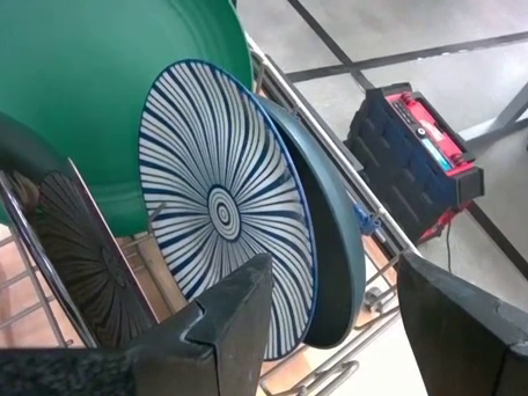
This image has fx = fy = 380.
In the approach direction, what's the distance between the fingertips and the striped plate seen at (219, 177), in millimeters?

approximately 162mm

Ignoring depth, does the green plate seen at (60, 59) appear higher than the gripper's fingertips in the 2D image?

yes

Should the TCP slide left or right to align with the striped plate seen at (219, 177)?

left

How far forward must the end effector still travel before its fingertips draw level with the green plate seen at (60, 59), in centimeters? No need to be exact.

approximately 20cm

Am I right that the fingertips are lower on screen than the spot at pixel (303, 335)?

no

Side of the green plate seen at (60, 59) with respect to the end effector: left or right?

left

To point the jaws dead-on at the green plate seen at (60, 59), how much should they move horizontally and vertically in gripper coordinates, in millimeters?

200mm left, 59mm up

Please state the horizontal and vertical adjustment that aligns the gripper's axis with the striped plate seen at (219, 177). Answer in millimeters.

77mm left, 21mm down

